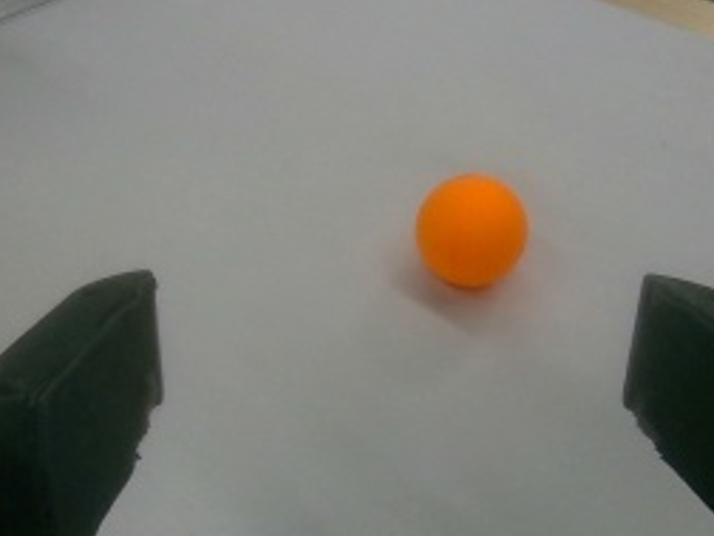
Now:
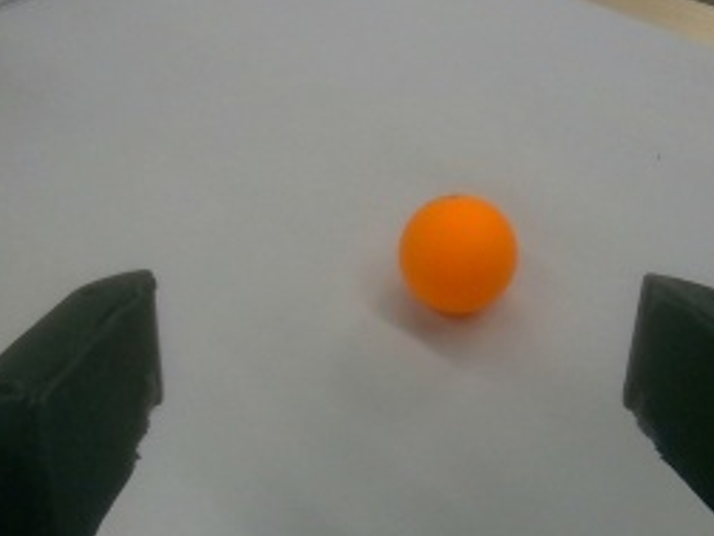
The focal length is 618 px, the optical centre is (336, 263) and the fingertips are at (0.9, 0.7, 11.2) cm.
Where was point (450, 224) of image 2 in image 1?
[464, 202]
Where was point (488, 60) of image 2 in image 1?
[500, 56]
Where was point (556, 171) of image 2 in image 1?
[566, 158]
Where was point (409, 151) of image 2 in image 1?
[423, 140]
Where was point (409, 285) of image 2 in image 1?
[425, 261]
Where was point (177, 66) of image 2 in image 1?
[199, 63]
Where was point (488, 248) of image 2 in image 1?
[500, 225]
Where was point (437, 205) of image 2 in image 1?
[452, 184]
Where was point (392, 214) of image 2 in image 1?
[407, 196]
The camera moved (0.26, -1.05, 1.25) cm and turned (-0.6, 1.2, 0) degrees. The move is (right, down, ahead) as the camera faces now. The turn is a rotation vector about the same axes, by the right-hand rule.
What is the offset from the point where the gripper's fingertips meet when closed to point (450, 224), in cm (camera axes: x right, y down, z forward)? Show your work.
In image 1: (464, 202)
Lens distortion: small
Without the rotation = (464, 202) rotated by (0.6, -1.2, 0) degrees = (451, 196)
Shift in y = 196 - 224 = -28 px
Pixels from centre = 196 - 263 = -67 px
Depth = (focal length * move down - pixels from centre * move ahead) / shift = (618 * (-1.05) - (-67) * 1.25) / (-28) = (-648.9 - (-83.75)) / (-28) = -565.15 / (-28) = 20.2 cm
Right of the camera = (x - centre x) * depth / focal length = (450 - 336) * 20.2 / 618 = 3.7 cm
Down from the camera = (y - centre y) * depth / focal length = (224 - 263) * 20.2 / 618 = -1.3 cm
From the fingertips = (right, down, depth) - fingertips = (3.7, -1.3, 20.2) - (0.9, 0.7, 11.2) = (2.8, -2.0, 9.0) cm
Between the fingers? no
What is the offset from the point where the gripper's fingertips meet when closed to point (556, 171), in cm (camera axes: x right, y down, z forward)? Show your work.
In image 1: (566, 158)
Lens distortion: small
Without the rotation = (566, 158) rotated by (0.6, -1.2, 0) degrees = (552, 152)
Shift in y = 152 - 171 = -19 px
Pixels from centre = 152 - 263 = -111 px
Depth = (focal length * move down - pixels from centre * move ahead) / shift = (618 * (-1.05) - (-111) * 1.25) / (-19) = (-648.9 - (-138.75)) / (-19) = -510.15 / (-19) = 26.8 cm
Right of the camera = (x - centre x) * depth / focal length = (556 - 336) * 26.8 / 618 = 9.5 cm
Down from the camera = (y - centre y) * depth / focal length = (171 - 263) * 26.8 / 618 = -4.0 cm
From the fingertips = (right, down, depth) - fingertips = (9.5, -4.0, 26.8) - (0.9, 0.7, 11.2) = (8.6, -4.7, 15.6) cm
Between the fingers? no
